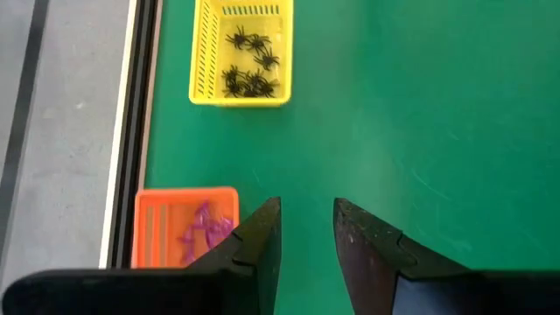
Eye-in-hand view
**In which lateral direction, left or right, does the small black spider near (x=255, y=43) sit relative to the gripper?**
Left

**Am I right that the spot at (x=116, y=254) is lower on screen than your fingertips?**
Yes

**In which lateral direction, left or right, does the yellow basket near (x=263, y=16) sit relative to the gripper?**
Left

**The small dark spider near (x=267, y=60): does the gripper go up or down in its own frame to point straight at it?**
Up

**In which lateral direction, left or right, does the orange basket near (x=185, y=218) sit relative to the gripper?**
Left

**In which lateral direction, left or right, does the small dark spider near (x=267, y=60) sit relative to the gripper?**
Left

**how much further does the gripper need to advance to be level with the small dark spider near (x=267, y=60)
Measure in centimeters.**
About 29.4 centimeters

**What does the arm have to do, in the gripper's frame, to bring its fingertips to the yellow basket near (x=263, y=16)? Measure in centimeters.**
3.6 centimeters to the left, 10.8 centimeters up, 32.4 centimeters forward

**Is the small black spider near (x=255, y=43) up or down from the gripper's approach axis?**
Up

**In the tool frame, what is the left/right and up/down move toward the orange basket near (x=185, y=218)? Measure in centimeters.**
13.0 centimeters to the left, 13.1 centimeters down

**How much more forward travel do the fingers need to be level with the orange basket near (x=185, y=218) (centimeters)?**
About 20.8 centimeters

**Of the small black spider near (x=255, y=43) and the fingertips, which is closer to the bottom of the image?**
The fingertips

